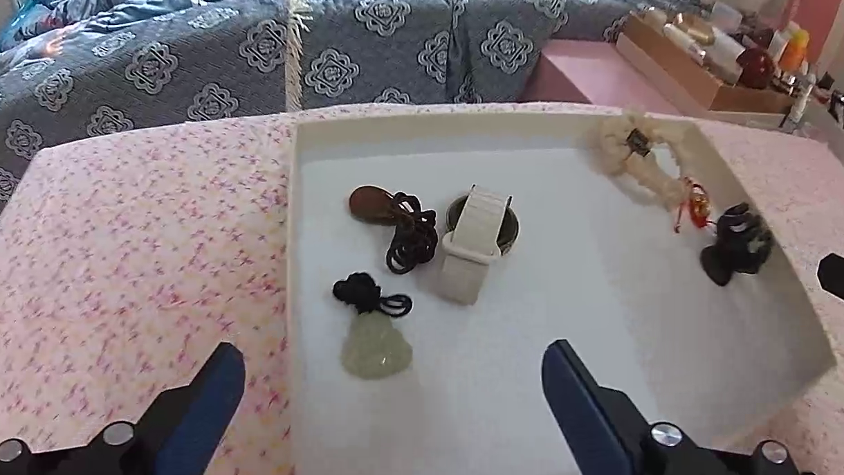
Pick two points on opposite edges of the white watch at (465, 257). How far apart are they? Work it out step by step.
Actual size ~ 6.1 cm
Endpoints: (444, 297), (499, 194)
Size in pixels = sqrt((499 - 444)**2 + (297 - 194)**2) = 117 px
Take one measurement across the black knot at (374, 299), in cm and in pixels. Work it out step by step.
Actual size ~ 3.7 cm
Endpoints: (339, 280), (403, 315)
Size in pixels = sqrt((403 - 339)**2 + (315 - 280)**2) = 73 px
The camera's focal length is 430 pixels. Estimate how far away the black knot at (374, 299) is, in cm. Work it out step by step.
Depth = focal length * actual size / size in pixels = 430 * 3.7 / 73 = 21.8 cm
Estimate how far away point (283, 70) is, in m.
0.575
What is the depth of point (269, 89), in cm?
59.1
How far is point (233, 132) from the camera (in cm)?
30.6
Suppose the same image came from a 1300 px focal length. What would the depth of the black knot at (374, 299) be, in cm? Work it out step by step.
Depth = focal length * actual size / size in pixels = 1300 * 3.7 / 73 = 65.9 cm
